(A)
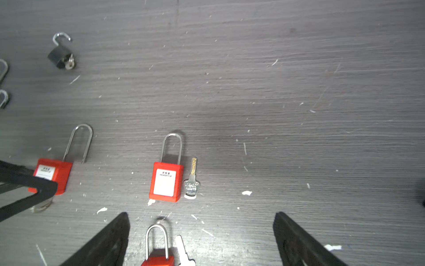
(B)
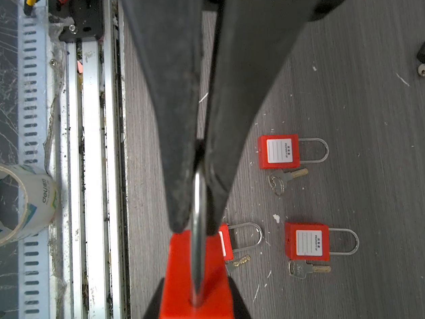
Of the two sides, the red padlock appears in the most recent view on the right.
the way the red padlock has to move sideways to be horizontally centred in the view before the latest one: right.
